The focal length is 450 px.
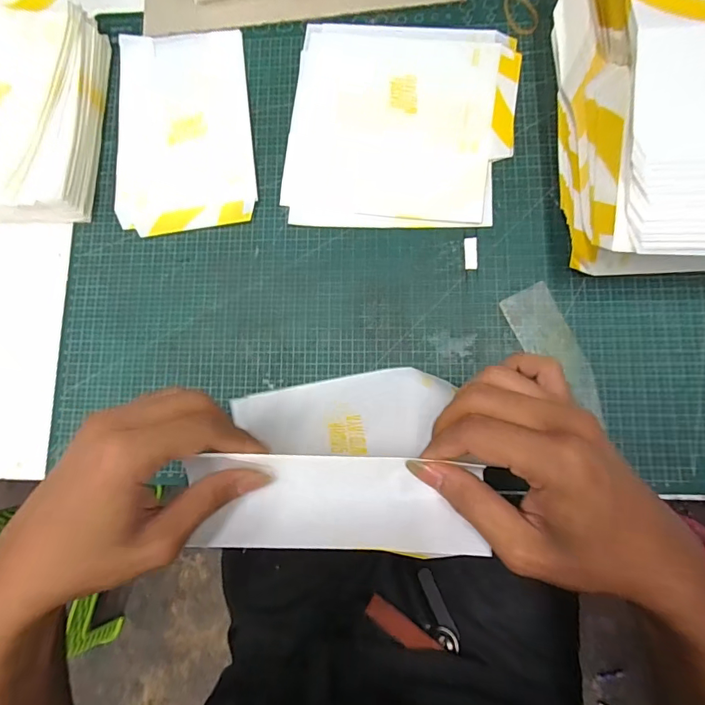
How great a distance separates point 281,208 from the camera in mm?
400

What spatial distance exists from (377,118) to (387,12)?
11.8cm

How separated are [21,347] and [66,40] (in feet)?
0.934

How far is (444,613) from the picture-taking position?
434mm

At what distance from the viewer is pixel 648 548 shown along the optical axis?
0.683 feet

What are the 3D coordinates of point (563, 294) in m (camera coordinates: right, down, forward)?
(0.173, -0.048, 0.370)

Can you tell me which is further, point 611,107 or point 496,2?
point 496,2

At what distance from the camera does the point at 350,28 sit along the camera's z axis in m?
0.430

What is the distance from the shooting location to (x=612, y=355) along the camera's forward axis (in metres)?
0.359

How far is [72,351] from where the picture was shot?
1.294 ft

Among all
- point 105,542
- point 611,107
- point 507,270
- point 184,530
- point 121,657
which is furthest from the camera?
point 121,657

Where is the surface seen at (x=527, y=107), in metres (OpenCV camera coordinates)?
(0.155, -0.217, 0.400)

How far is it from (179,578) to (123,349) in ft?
2.747

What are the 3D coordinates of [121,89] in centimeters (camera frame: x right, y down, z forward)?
(-22.0, -25.1, 43.0)

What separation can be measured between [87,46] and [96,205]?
0.482 ft

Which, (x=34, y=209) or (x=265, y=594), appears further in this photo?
(x=265, y=594)

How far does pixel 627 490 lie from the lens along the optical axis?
207mm

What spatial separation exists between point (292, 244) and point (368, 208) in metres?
0.074

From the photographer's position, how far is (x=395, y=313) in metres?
0.379

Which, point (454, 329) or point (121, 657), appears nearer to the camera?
point (454, 329)

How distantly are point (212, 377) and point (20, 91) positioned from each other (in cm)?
30.9

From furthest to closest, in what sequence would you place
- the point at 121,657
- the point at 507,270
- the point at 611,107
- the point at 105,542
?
1. the point at 121,657
2. the point at 507,270
3. the point at 611,107
4. the point at 105,542

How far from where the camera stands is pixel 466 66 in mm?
405
